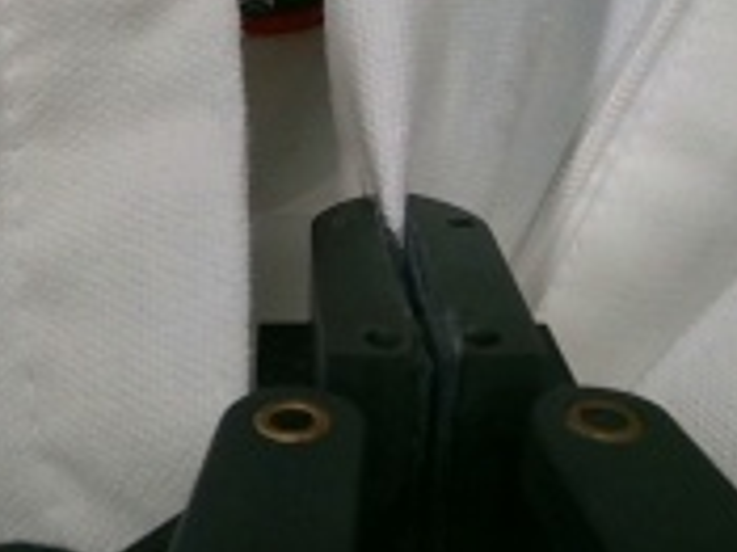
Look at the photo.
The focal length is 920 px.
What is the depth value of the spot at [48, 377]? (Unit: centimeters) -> 10.1 cm.
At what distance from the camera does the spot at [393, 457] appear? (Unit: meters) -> 0.082 m.
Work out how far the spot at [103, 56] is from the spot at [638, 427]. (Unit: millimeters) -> 73 mm.
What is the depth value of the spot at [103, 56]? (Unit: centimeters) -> 10.6 cm.
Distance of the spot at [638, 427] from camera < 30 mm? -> No.
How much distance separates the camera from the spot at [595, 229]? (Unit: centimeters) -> 14.3 cm.
